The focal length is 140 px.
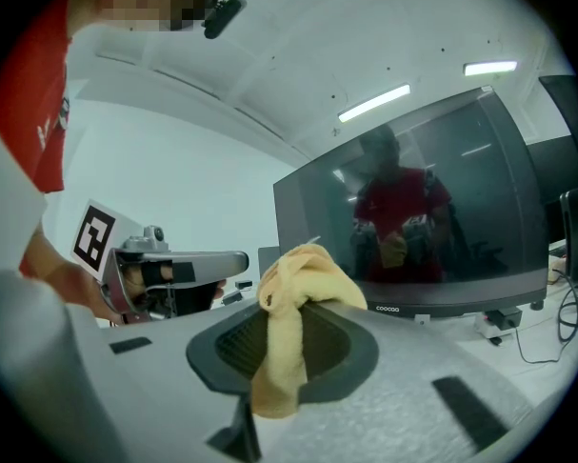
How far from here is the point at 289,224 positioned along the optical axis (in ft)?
1.478

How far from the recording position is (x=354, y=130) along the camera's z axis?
2.635m

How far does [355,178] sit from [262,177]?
1930 mm

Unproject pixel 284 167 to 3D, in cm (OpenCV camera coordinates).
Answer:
(-8.2, -118.0, 248.5)

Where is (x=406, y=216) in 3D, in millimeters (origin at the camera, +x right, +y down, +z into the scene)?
(227, -27, 235)

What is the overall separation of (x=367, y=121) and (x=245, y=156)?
2648 mm

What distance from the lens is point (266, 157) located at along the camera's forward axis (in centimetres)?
216.5

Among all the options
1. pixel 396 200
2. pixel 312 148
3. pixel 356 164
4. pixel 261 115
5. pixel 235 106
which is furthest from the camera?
pixel 312 148

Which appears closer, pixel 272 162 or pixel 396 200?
pixel 396 200

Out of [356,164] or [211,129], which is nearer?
[356,164]

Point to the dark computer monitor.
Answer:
(426, 215)

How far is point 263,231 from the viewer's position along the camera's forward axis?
6.011 ft

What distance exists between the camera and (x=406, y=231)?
9.35 inches

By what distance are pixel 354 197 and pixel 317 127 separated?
3.011m

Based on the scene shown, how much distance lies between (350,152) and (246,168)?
1831 millimetres

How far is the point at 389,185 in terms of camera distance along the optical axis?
0.816 ft

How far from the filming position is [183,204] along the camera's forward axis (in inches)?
46.04

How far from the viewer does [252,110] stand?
2200 millimetres
